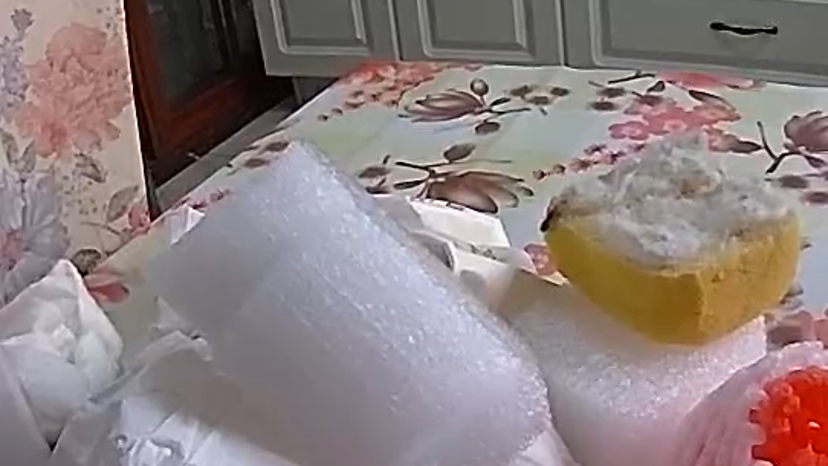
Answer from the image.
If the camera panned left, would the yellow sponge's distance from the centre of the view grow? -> yes
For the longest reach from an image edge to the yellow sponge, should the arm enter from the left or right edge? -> left
